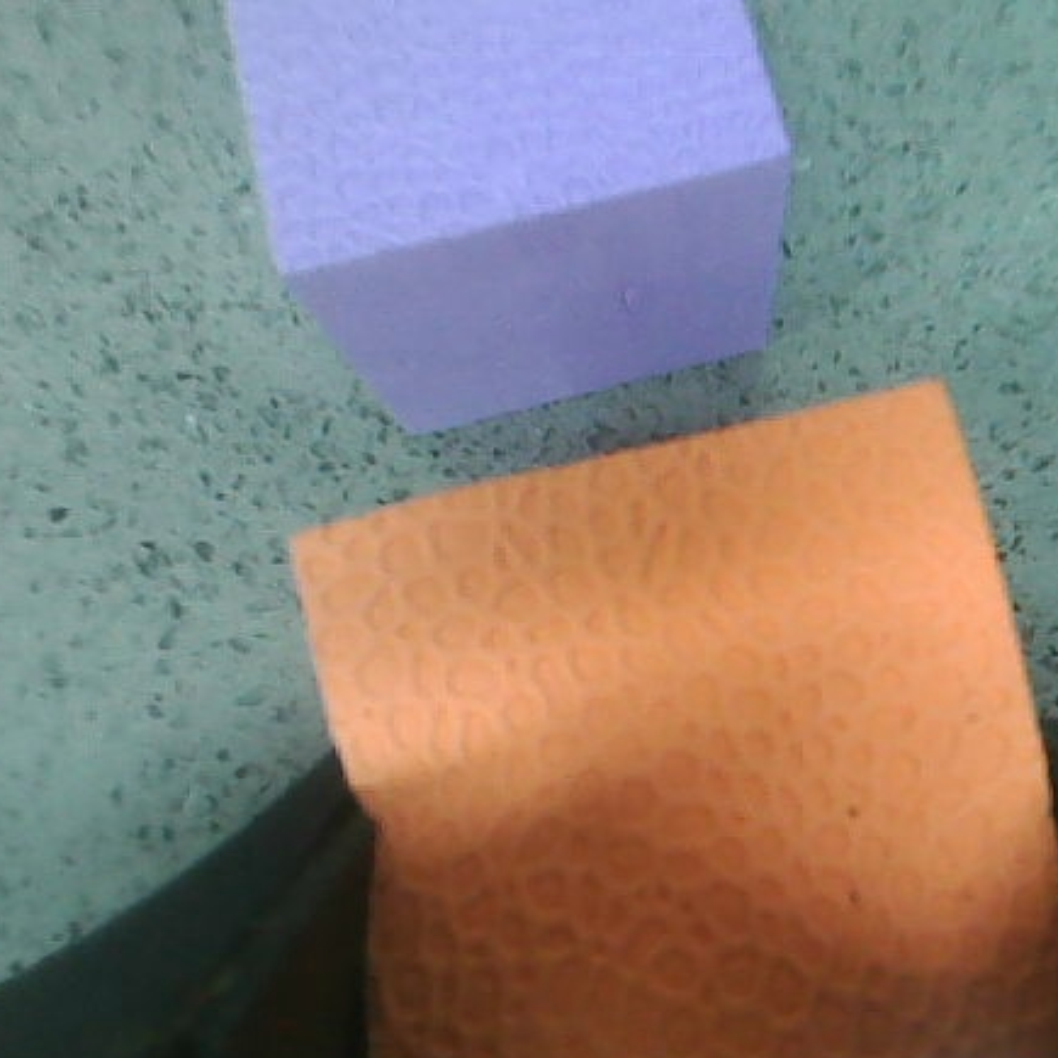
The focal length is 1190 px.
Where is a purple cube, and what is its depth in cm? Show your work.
Location: (524, 195)
Edges: (268, 215), (781, 215)
Apparent size = 781 − 268 = 513 px
Real size ≈ 6.0 cm
Distance from the camera = focal length × real size ÷ apparent size = 1190 × 6.0 ÷ 513 = 13.9 cm
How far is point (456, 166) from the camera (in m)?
0.136
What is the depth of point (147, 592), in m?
0.185
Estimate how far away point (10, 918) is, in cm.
17.4
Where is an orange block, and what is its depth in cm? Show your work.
Location: (682, 711)
Edges: (376, 876), (1036, 730)
Apparent size = √((1036 − 376)² + (876 − 730)²) = 676 px
Real size ≈ 5.5 cm
Distance from the camera = focal length × real size ÷ apparent size = 1190 × 5.5 ÷ 676 = 9.7 cm
